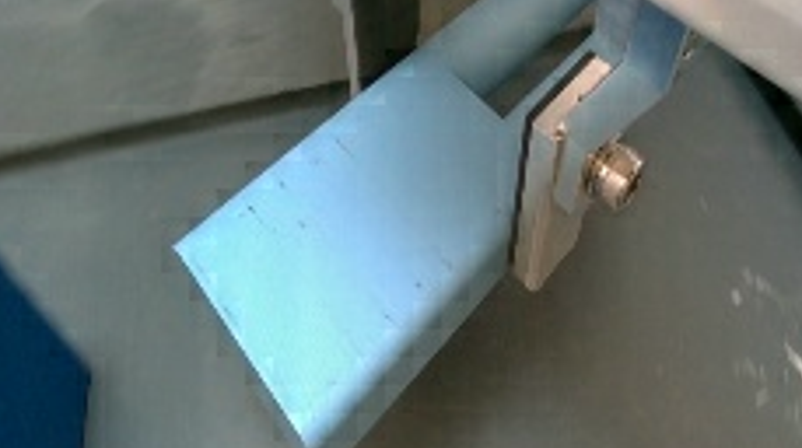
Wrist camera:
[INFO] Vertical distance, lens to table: 15.2 cm
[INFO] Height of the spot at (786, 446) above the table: 0.0 cm
